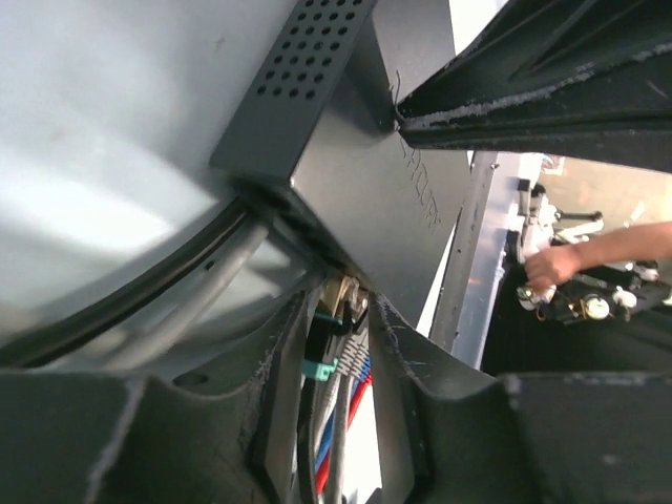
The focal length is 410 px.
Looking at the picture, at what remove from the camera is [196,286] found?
10.9 cm

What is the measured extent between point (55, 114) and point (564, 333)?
41.23 inches

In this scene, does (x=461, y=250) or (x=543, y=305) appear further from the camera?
(x=543, y=305)

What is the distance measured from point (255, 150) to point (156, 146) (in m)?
0.022

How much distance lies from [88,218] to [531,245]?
1.183 m

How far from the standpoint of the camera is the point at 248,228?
12.1cm

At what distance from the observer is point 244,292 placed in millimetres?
133

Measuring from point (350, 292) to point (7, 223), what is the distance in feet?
0.361

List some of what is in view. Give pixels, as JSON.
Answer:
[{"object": "clear-tipped plug", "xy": [351, 305]}]

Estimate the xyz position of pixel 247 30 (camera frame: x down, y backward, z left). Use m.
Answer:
(-0.061, -0.111, 0.025)

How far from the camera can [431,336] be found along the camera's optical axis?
0.400 metres

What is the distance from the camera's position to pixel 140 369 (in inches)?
3.64

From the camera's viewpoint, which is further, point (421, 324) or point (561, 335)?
point (561, 335)

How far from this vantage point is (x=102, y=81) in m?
0.080

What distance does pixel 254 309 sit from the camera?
0.455ft

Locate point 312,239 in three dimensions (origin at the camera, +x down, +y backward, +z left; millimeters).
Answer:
(-5, -128, 8)

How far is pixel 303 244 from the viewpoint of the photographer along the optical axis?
5.44 inches

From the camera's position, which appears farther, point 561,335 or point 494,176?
point 561,335
